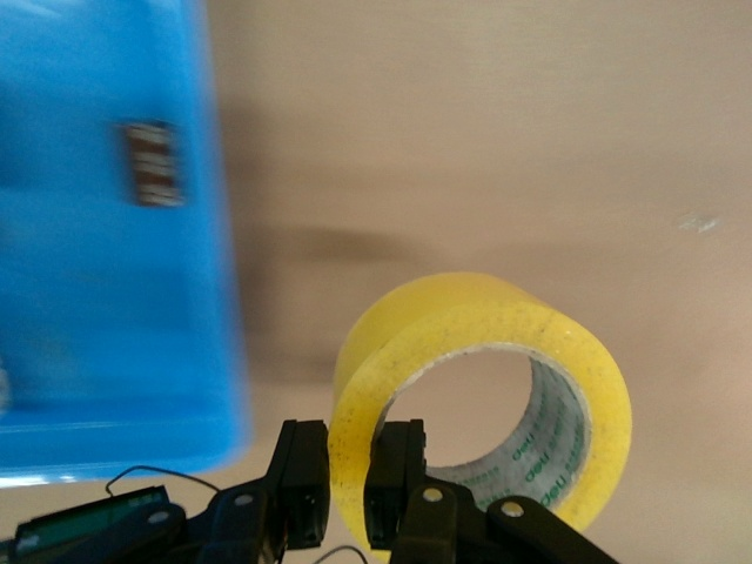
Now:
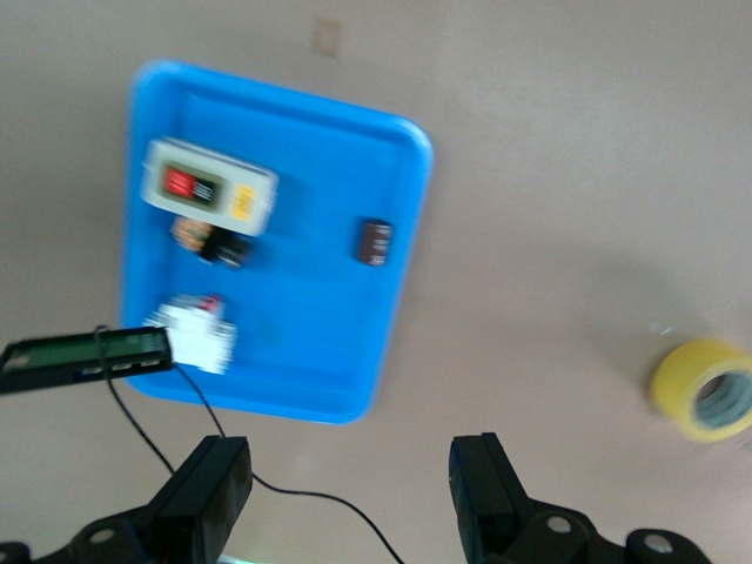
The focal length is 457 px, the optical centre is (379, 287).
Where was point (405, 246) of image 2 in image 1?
[204, 158]
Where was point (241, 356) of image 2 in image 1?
[26, 398]
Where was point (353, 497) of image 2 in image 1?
hidden
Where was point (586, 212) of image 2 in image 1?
[538, 33]
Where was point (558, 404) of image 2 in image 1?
hidden
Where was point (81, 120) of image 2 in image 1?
out of view
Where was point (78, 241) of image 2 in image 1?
out of view
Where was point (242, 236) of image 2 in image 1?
out of view
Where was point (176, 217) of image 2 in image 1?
out of view
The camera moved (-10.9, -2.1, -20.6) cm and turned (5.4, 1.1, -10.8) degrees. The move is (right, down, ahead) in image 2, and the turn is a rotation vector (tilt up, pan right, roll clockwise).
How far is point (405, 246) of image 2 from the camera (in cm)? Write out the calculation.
Same point in image 1: (204, 158)
Lens distortion: small
With the camera's turn undone = (204, 158) rotated by (-5.4, -1.1, 10.8) degrees = (221, 172)
Shift in x = 221 − 405 = -184 px
Pixels from centre = 221 − 379 = -158 px
Depth = (focal length × move right − pixels from centre × move ahead) / shift = (457 × (-10.9) − (-158) × (-20.6)) / (-184) = (-4981.3 − 3254.8) / (-184) = -8236.1 / (-184) = 44.8 cm
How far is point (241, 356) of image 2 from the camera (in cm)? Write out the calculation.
Same point in image 1: (26, 398)
Lens distortion: small
With the camera's turn undone = (26, 398) rotated by (-5.4, -1.1, 10.8) degrees = (-15, 374)
Shift in x = -15 − 241 = -256 px
Pixels from centre = -15 − 379 = -394 px
Depth = (focal length × move right − pixels from centre × move ahead) / shift = (457 × (-10.9) − (-394) × (-20.6)) / (-256) = (-4981.3 − 8116.4) / (-256) = -13097.7 / (-256) = 51.2 cm
